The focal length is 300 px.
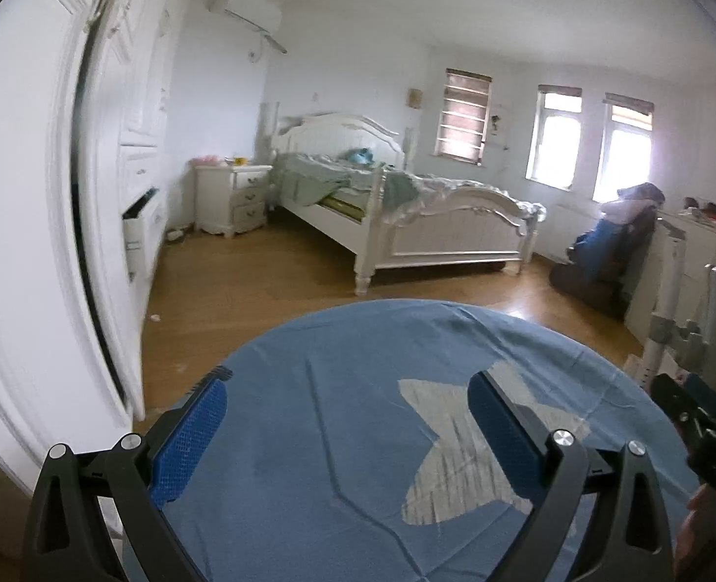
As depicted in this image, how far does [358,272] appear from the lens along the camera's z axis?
5.358 ft

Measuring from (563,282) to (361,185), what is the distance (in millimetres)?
2142

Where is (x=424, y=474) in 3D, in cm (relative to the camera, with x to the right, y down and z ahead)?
(4.9, 13.1, 18.5)

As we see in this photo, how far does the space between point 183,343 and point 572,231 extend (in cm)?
375.8

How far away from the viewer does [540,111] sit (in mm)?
2926

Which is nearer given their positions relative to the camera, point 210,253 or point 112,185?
point 112,185

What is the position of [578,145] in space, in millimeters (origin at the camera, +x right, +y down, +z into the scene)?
(2667, -1740, 2596)

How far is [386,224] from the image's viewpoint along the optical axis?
61.29 inches

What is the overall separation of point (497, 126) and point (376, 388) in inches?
171.03

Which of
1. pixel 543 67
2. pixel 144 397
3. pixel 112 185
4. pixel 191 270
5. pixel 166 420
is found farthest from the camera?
pixel 543 67

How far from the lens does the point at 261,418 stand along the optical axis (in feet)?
0.677

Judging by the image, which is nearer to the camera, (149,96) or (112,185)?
(112,185)

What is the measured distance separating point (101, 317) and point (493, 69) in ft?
15.526

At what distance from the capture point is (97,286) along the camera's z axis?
43.3cm

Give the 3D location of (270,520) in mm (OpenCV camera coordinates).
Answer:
(-51, 137, 137)

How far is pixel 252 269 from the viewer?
71.95 inches

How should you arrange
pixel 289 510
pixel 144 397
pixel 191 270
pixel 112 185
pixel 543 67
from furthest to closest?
pixel 543 67 > pixel 191 270 > pixel 144 397 > pixel 112 185 > pixel 289 510

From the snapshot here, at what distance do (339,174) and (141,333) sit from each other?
1.567m

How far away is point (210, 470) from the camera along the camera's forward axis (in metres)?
0.156

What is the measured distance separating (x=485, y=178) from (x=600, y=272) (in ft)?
7.172

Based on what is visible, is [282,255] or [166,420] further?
[282,255]

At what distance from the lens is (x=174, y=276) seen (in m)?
1.579

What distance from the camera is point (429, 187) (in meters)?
1.582
